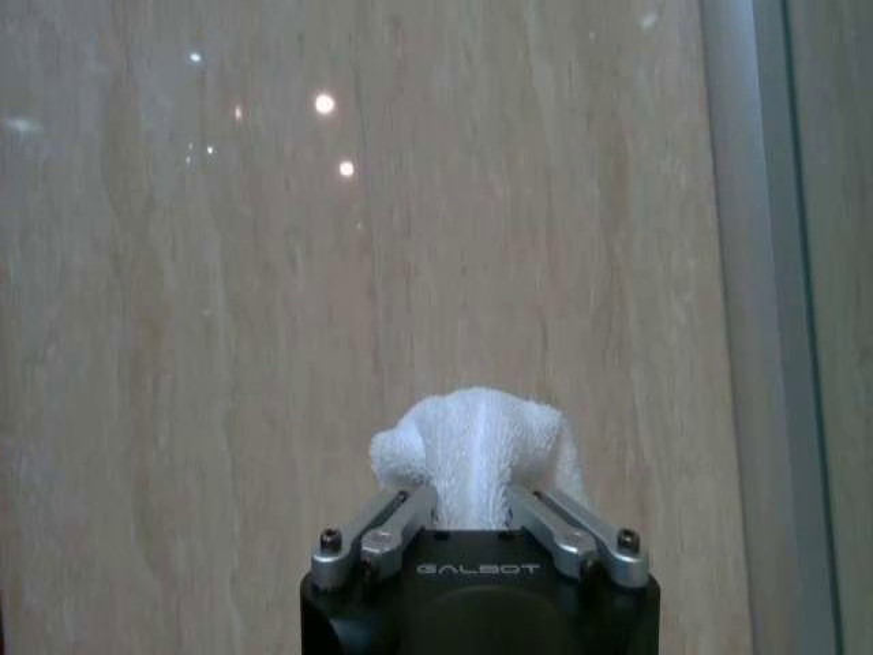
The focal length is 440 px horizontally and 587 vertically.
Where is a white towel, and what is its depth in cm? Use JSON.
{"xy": [468, 442], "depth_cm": 17.7}
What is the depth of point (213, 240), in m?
0.281
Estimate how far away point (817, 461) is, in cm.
27.4
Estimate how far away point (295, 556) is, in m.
0.280
